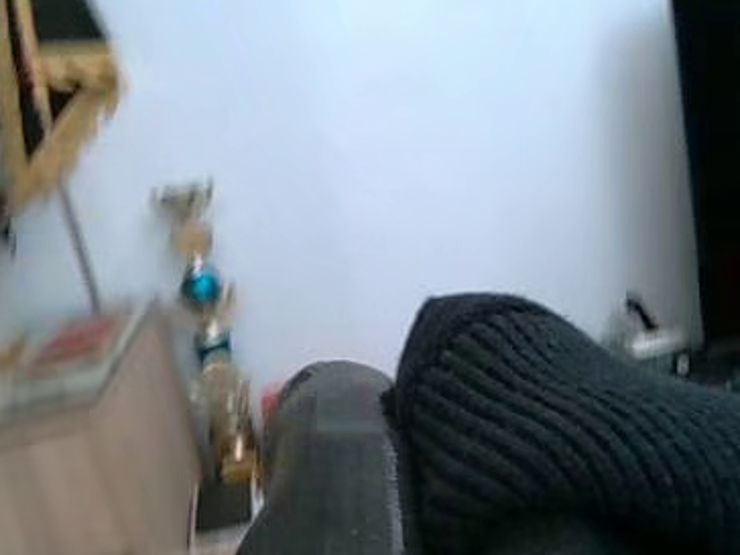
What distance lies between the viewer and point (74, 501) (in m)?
0.789

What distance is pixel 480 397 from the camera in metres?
0.068

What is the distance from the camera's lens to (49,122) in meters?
1.256

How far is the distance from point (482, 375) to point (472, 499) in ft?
0.035

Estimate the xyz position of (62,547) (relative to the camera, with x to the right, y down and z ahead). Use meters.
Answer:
(-0.303, 0.267, 0.793)

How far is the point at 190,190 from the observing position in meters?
1.320

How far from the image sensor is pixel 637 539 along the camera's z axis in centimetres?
6.2

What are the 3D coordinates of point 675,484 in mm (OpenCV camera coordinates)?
(23, 16, 62)

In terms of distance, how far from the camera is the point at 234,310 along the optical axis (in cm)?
136.8

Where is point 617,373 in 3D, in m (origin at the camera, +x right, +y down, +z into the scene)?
(0.022, 0.008, 0.072)

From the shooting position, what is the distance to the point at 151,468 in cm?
91.0

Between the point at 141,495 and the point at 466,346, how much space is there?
2.730 ft

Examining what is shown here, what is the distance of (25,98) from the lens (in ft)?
4.097

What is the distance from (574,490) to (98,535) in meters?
0.823

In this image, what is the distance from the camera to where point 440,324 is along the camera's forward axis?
79 mm
